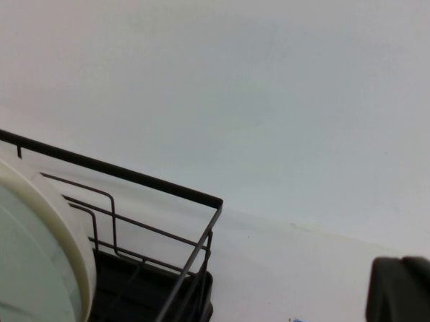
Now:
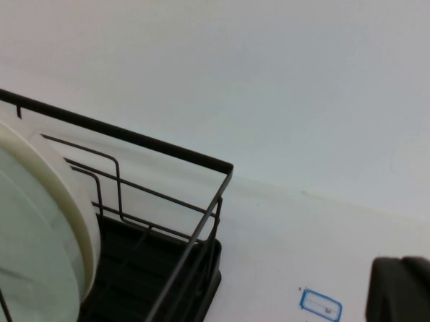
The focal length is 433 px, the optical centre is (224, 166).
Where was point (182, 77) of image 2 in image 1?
[174, 117]
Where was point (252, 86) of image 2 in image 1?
[240, 125]
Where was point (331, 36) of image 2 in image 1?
[312, 78]
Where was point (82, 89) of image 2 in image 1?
[78, 128]
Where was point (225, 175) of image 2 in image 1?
[215, 210]
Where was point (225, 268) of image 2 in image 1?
[216, 300]
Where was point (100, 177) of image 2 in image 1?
[96, 213]
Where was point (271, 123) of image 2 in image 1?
[259, 158]
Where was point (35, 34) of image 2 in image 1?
[34, 78]
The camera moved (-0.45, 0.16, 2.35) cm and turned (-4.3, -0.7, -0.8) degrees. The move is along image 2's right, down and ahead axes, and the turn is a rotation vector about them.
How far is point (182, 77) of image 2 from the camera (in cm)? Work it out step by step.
Same point in image 1: (174, 117)
Lens distortion: small
With the camera's turn undone = (174, 117) rotated by (4.3, 0.7, 0.8) degrees = (180, 83)
Shift in y = 83 - 77 = 6 px, too small to triangulate
Depth ≈ 52.5 cm
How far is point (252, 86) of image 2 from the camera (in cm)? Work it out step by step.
Same point in image 1: (240, 125)
Lens distortion: small
With the camera's turn undone = (240, 125) rotated by (4.3, 0.7, 0.8) degrees = (246, 92)
Shift in x = 246 - 252 = -6 px, too small to triangulate
Depth ≈ 51.0 cm
